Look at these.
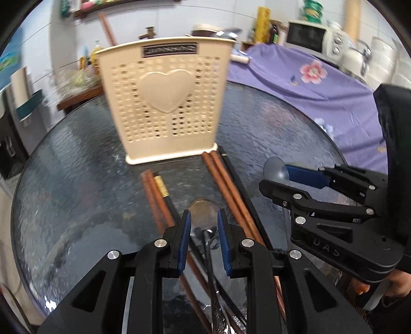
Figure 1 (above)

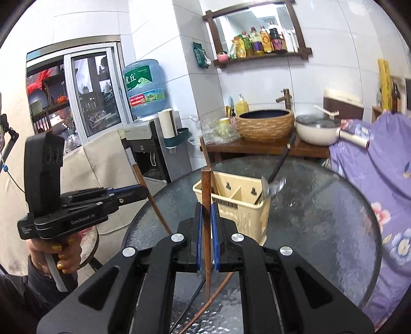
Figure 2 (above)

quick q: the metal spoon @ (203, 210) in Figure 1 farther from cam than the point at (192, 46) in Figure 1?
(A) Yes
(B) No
(A)
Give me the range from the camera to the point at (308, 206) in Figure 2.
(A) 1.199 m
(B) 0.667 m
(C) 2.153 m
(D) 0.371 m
(D)
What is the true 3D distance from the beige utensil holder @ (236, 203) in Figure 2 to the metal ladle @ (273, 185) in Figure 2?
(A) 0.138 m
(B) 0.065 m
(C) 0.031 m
(B)
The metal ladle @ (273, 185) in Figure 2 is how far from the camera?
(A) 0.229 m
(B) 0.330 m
(A)
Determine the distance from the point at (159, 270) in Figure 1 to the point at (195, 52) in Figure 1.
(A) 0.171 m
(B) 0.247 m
(A)
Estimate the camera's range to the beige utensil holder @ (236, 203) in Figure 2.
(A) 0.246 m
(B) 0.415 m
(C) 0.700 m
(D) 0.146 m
(A)
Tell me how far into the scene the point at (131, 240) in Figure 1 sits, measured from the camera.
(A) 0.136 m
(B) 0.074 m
(A)
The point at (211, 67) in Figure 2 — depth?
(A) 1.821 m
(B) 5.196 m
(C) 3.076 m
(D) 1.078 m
(D)
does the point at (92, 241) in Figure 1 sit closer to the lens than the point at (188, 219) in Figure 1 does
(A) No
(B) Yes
(A)
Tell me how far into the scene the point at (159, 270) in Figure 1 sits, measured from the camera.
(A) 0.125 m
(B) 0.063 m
(B)
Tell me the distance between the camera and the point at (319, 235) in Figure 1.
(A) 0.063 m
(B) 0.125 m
(A)
